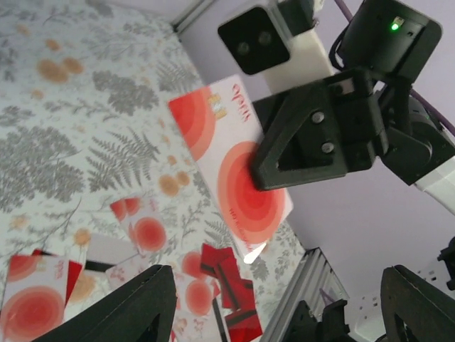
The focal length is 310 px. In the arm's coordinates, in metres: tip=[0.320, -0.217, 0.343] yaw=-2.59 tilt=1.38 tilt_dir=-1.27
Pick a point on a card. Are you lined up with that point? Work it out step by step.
Card: at (36, 278)
Spot straight below the gripper: left of the picture
Offset right in the picture ≈ 0.004 m
Offset up in the picture ≈ 0.111 m
Picture right, in the arm's axes = (cos(yaw), sin(yaw)) = (cos(-2.59), sin(-2.59)) = (-0.852, -0.524)
Picture up, in the arm's axes = (-sin(yaw), cos(yaw)) = (0.524, -0.852)
Move = offset right × picture right + offset up × picture up = 0.004 × (-0.852, -0.524) + 0.111 × (0.524, -0.852) = (0.055, -0.097) m
New position = tip + move = (0.320, -0.217) + (0.055, -0.097) = (0.375, -0.314) m
Distance to move = √(0.055² + (-0.097)²) = 0.112 m
Lined up (within 0.02 m)? 0.112 ≥ 0.02, so no
